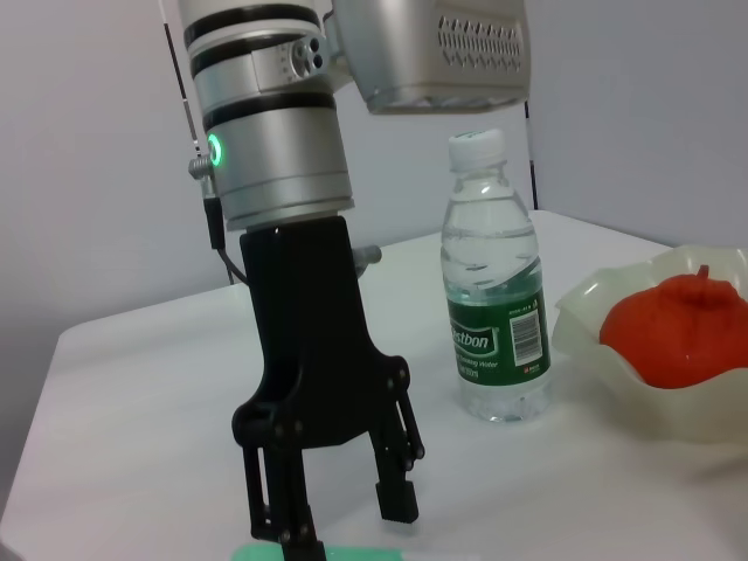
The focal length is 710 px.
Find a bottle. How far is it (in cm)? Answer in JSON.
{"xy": [497, 317], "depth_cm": 41.4}
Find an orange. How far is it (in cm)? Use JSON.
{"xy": [672, 333], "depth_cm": 42.2}
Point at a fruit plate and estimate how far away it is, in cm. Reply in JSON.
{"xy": [595, 313], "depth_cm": 48.9}
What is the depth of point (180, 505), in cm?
42.7
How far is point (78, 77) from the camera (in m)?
0.73
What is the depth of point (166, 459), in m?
0.48
